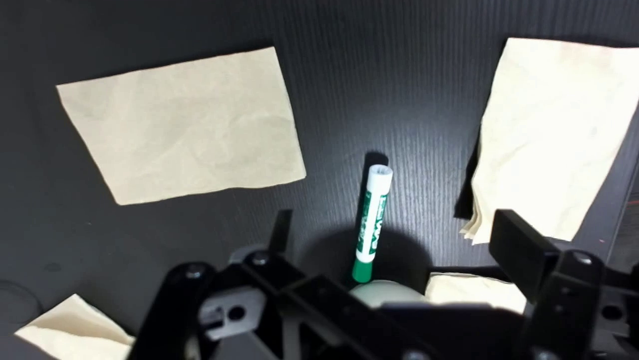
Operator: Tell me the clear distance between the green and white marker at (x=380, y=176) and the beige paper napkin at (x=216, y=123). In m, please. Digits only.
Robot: 0.049
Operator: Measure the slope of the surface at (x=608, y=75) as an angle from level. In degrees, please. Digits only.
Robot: 1
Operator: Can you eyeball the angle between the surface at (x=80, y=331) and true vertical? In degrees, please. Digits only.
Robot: 85
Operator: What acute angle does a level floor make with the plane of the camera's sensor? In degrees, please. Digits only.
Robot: 31
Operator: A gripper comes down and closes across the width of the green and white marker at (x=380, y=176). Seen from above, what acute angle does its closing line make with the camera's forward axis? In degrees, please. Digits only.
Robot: 85
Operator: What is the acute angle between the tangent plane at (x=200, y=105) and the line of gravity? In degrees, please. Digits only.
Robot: 89
